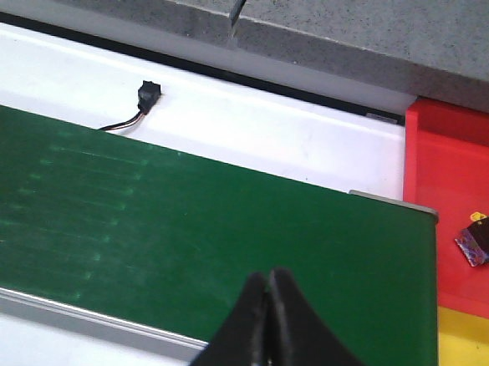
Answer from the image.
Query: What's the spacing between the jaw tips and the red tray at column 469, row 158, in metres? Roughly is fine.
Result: 0.45 metres away.
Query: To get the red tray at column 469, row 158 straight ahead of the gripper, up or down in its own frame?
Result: In the end effector's frame, pointing straight at the red tray at column 469, row 158 requires the gripper to move down.
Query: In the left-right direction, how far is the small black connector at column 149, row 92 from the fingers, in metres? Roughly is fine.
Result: Something like 0.14 metres to the left.
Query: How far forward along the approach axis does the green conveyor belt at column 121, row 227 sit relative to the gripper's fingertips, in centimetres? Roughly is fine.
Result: Close to 18 centimetres.
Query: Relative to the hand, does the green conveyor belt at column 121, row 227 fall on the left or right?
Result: Left, as far as I can tell.
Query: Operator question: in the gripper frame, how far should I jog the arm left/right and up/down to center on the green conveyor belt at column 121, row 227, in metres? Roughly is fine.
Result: It's 0.11 metres to the left and 0.06 metres down.
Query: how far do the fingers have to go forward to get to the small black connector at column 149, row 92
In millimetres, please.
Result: It's 380 millimetres.
